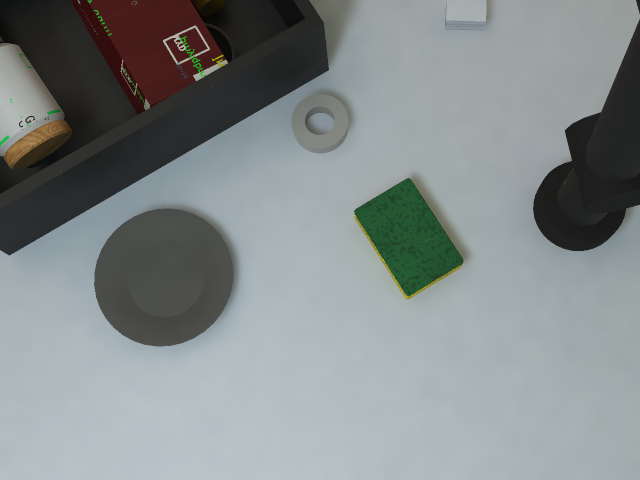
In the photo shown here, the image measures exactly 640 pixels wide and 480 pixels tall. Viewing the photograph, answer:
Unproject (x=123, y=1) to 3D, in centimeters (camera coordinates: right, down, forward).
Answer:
(-19.7, -23.9, 101.1)

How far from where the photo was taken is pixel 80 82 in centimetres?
111.8

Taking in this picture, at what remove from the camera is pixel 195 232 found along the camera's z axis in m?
1.063

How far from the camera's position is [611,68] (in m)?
1.093

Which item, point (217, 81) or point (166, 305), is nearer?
point (217, 81)

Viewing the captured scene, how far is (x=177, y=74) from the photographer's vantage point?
1.007 metres

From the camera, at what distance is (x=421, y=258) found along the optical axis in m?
1.029

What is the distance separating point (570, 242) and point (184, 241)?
0.400 metres

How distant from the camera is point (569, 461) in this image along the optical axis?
1.002m

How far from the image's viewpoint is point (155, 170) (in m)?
1.093

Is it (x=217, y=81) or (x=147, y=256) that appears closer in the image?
(x=217, y=81)

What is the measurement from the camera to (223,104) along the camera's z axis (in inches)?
40.79

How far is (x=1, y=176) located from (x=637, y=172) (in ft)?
2.177

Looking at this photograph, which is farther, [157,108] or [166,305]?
[166,305]

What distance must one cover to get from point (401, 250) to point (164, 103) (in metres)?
0.280

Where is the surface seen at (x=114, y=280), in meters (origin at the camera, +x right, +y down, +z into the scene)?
(-0.216, 0.042, 1.057)

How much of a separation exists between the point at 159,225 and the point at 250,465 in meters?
0.267
